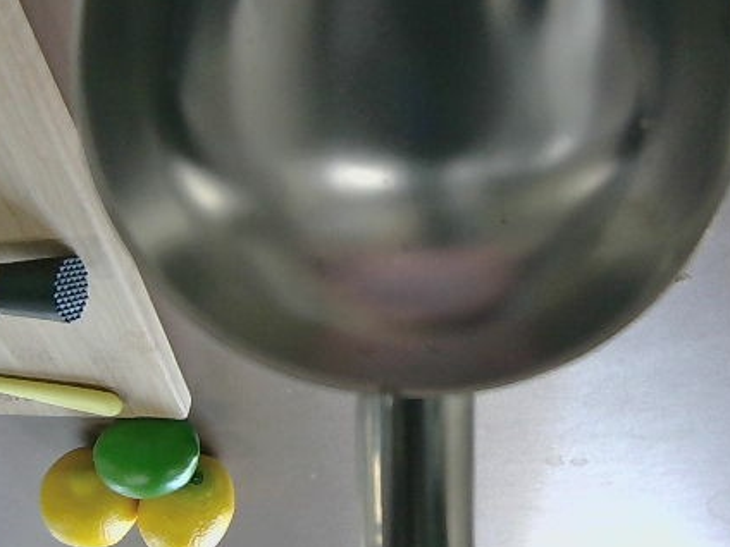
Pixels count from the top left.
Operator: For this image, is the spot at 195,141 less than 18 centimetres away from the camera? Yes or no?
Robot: yes
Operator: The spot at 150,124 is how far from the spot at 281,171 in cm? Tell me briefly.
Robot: About 1.9 centimetres apart.
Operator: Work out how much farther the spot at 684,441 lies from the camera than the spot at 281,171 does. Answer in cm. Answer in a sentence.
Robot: The spot at 684,441 is farther by 41.9 centimetres.
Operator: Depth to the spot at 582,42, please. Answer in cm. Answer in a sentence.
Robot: It's about 10.1 centimetres away.
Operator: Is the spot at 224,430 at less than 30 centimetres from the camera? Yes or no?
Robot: no
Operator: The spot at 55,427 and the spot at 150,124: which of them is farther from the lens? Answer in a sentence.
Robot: The farther one is the spot at 55,427.
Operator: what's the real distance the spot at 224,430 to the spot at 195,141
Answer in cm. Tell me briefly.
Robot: About 46.7 centimetres.
